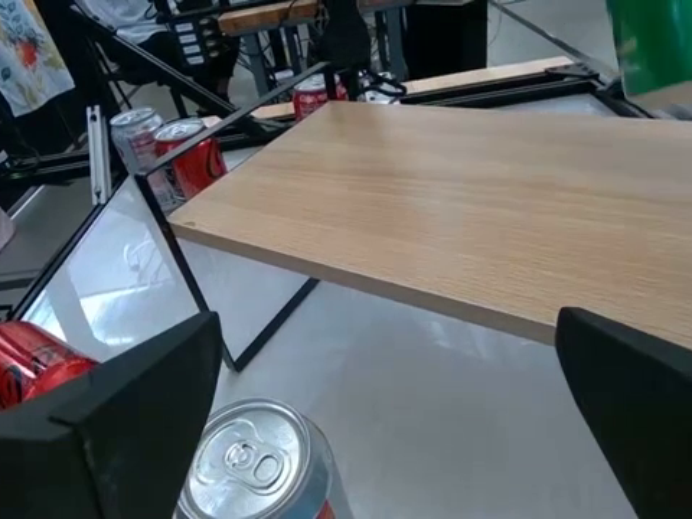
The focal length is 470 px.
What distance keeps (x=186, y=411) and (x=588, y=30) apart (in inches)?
166.21

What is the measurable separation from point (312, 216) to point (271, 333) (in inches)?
6.73

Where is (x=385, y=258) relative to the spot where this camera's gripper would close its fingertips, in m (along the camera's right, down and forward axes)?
(0.008, -0.019, 0.116)

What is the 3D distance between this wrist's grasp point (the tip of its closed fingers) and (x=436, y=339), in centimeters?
27.1

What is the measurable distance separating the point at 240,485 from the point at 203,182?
40.2 cm

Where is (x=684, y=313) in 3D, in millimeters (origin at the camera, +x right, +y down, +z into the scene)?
(123, 20, 169)

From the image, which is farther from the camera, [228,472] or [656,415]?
[228,472]

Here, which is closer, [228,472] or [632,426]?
[632,426]

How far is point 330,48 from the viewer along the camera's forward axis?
525mm

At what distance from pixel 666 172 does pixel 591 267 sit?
3.67 inches

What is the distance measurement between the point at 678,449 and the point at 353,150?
0.274m

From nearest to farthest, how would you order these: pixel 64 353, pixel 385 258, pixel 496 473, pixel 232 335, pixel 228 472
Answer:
pixel 228 472 → pixel 385 258 → pixel 496 473 → pixel 64 353 → pixel 232 335

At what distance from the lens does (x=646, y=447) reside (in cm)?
8.2

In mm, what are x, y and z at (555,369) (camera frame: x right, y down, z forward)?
(148, 78, 330)

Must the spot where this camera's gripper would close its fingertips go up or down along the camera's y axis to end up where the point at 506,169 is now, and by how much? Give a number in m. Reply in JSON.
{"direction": "up", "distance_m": 0.071}

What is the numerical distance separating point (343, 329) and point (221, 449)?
0.713 ft

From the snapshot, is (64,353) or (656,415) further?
(64,353)

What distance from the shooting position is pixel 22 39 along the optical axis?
266.4cm

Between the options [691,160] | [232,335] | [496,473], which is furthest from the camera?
[232,335]

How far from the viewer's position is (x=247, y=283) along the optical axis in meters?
0.469

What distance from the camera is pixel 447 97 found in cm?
75.8

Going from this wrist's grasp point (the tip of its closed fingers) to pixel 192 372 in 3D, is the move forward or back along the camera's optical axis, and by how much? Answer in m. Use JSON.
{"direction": "back", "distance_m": 0.021}

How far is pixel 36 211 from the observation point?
2.752m

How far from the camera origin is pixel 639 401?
0.083 metres

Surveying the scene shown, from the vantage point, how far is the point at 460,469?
0.286 metres

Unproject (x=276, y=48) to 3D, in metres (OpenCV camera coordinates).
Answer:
(-0.380, -1.150, 2.551)

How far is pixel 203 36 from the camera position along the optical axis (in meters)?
2.020
